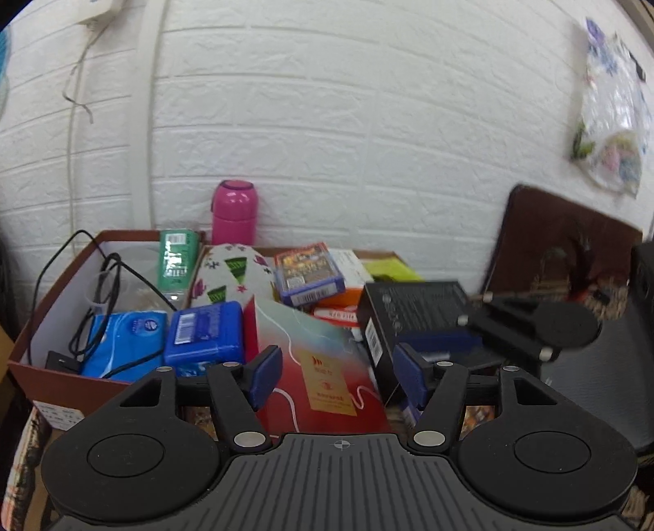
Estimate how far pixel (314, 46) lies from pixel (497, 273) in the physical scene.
56.8 centimeters.

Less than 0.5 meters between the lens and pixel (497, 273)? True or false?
False.

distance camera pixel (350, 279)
32.7 centimeters.

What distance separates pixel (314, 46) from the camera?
34.2 centimeters.

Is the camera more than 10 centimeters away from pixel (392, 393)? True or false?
True.

